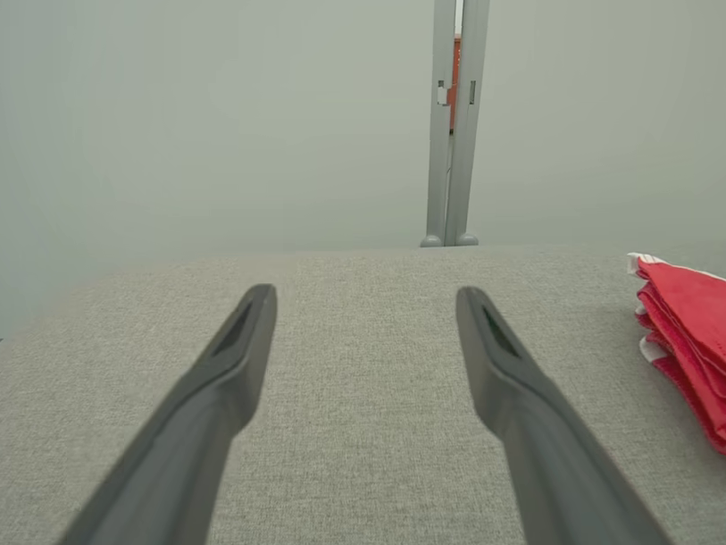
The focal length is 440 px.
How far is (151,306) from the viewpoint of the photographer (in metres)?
0.38

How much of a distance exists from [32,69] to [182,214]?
0.29 meters

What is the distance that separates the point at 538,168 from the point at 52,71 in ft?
2.55

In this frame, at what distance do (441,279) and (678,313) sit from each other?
184 millimetres

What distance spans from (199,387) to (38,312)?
437 mm

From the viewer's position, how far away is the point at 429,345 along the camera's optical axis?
309 mm

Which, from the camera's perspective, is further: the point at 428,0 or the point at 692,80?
the point at 692,80

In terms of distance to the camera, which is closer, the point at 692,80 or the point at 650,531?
the point at 650,531

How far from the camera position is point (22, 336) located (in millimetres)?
370

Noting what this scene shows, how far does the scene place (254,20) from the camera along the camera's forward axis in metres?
0.61

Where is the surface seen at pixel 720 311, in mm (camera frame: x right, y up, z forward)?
(209, -23, 254)

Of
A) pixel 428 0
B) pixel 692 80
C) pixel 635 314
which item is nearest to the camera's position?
pixel 635 314

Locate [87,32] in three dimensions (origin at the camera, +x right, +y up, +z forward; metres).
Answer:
(-0.392, 0.343, 0.602)

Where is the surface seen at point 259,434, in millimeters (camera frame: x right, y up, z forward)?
(-59, -93, 248)

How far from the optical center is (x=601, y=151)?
28.91 inches

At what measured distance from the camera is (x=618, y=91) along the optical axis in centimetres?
69.0

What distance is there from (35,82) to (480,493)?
78.8 cm

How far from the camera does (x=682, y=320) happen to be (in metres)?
0.24

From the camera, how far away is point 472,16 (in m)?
0.63

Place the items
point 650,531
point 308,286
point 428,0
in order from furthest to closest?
1. point 428,0
2. point 308,286
3. point 650,531

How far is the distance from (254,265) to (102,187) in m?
0.44

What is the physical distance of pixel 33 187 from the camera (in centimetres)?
69.7

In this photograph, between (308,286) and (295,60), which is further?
(295,60)
